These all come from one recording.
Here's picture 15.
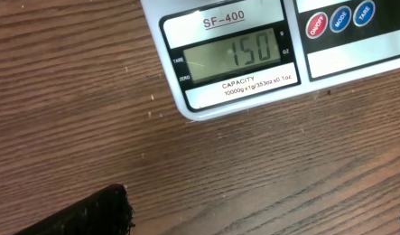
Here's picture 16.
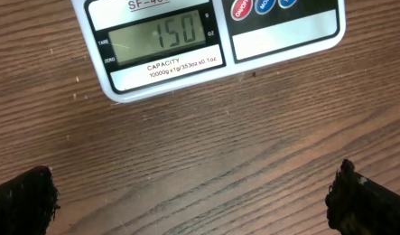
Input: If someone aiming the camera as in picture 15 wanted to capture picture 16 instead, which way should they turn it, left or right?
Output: right
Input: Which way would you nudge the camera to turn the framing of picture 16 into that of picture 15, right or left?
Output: left
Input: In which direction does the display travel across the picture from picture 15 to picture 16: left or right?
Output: left
